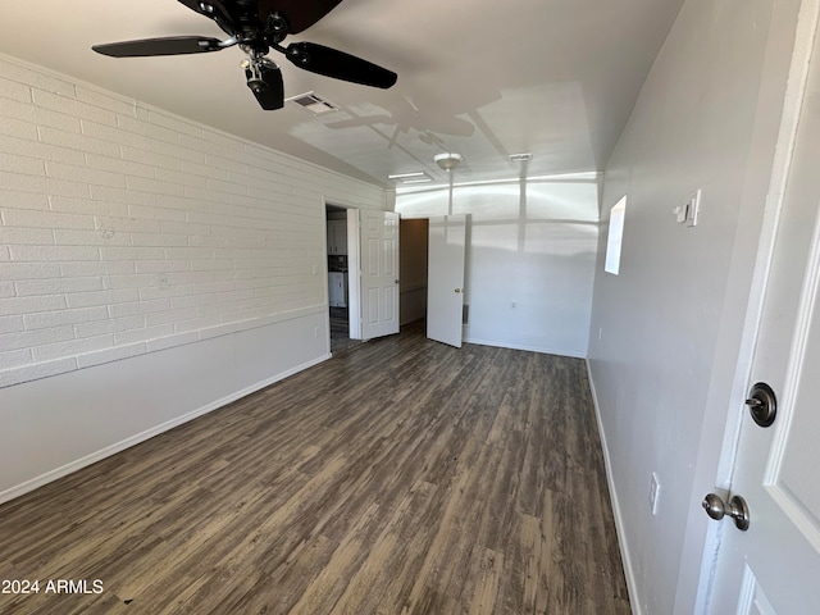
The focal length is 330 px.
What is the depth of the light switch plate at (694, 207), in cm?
110.4
